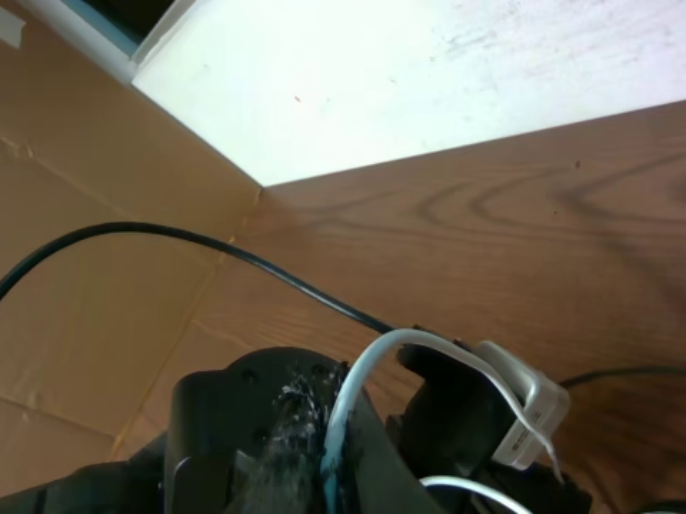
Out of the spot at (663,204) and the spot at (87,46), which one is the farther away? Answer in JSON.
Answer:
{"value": "spot at (87,46)"}
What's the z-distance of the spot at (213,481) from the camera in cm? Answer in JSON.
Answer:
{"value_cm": 13.8}
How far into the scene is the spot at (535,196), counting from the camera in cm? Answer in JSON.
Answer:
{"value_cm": 50.7}
